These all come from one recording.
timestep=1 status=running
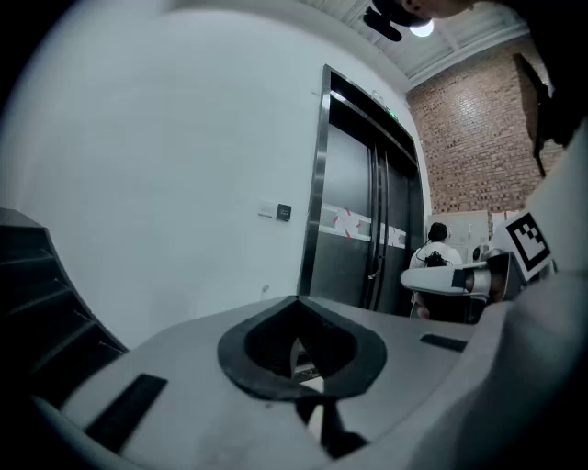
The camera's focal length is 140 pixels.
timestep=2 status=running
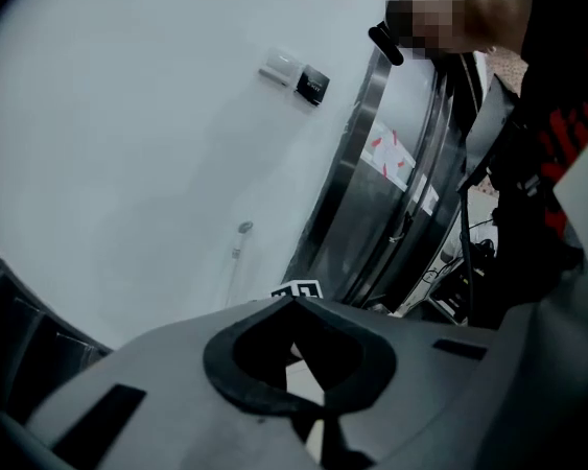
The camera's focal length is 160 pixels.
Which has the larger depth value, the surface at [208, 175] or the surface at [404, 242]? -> Between the surface at [208, 175] and the surface at [404, 242], the object deeper in the scene is the surface at [404, 242].
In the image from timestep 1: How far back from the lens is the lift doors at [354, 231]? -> From the lens, the lift doors at [354, 231] are about 1.278m away.
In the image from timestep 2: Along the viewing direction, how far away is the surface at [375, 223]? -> The camera's distance to the surface at [375, 223] comes out to 1.027m.
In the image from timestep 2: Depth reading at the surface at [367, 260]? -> The camera is separated from the surface at [367, 260] by 1.218m.
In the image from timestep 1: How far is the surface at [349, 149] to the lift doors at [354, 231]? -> The Euclidean distance from the surface at [349, 149] to the lift doors at [354, 231] measures 0.879m.
